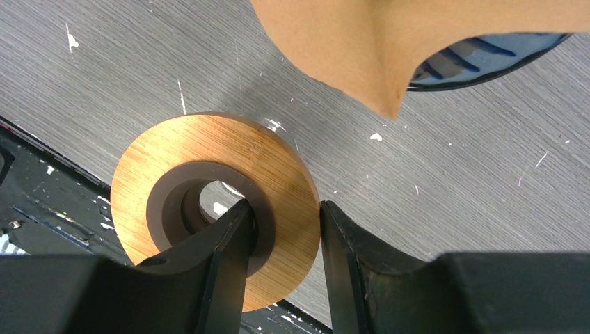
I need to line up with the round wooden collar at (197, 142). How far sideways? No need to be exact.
Left 4 cm.
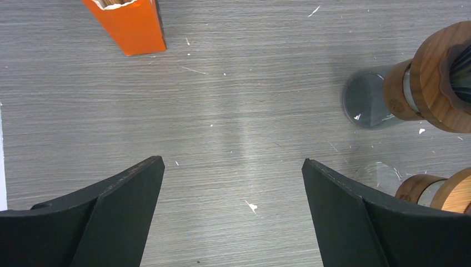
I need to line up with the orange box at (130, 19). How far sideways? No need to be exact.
Left 10 cm.
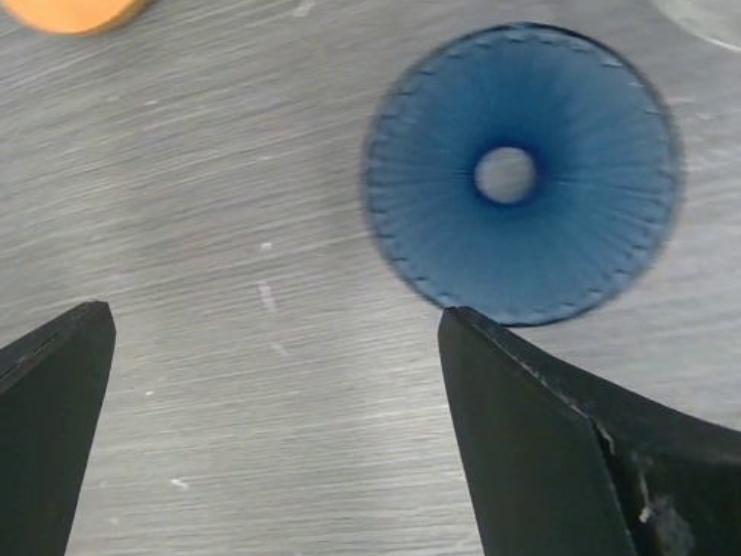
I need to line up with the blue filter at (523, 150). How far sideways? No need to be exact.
Right 10 cm.
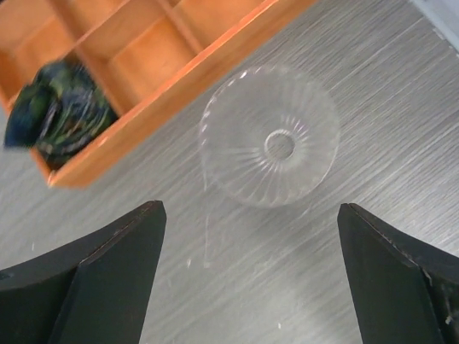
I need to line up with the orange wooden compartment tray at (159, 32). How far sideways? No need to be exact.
Left 9 cm.
